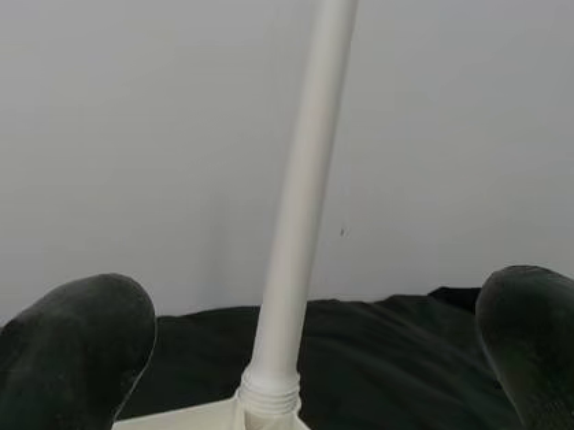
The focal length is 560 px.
How much further away from here is the point at (400, 374) than the point at (78, 360) in mm? Use a full sentence.
=> Along the optical axis, the point at (400, 374) is offset behind the point at (78, 360) by 485mm.
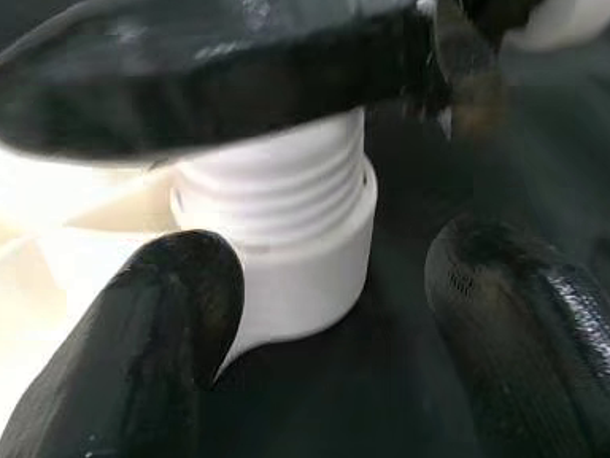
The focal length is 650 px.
How much further away from here is the point at (258, 193) than the point at (369, 2) in mm? Use a full sentence.
=> Along the optical axis, the point at (258, 193) is offset behind the point at (369, 2) by 51mm.
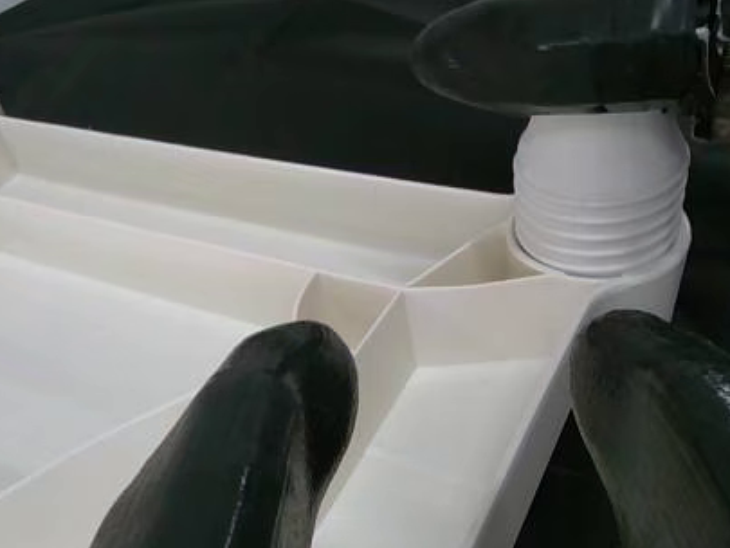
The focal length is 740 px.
How much further away from here is the point at (256, 283) than the point at (662, 390) in mm? Use a full sentence.
=> Along the optical axis, the point at (256, 283) is offset behind the point at (662, 390) by 163mm.
